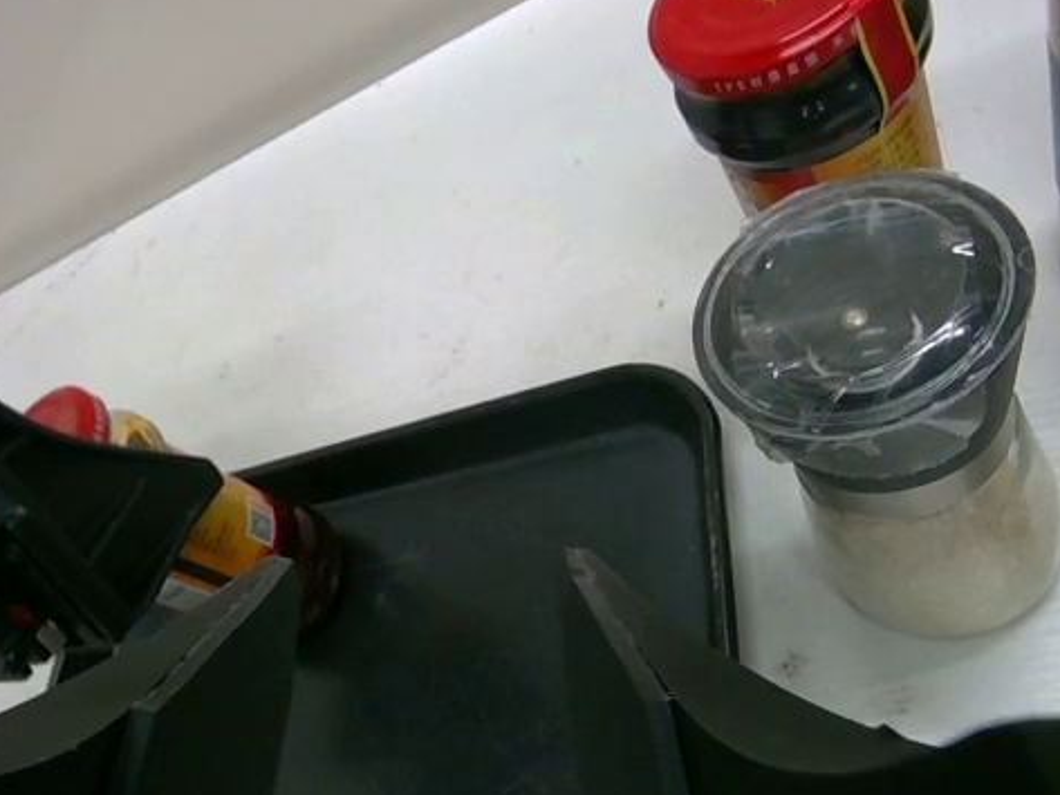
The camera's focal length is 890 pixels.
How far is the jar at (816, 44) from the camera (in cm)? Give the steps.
Actual size ≈ 6.2 cm
Edges: (674, 80), (930, 17)
Size in the image = sqrt((930 - 674)^2 + (80 - 17)^2) = 264 px
Depth = focal length * actual size / size in the image = 890 * 6.2 / 264 = 20.9 cm
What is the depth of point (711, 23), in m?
0.226
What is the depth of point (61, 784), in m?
0.061
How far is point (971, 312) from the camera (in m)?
0.155
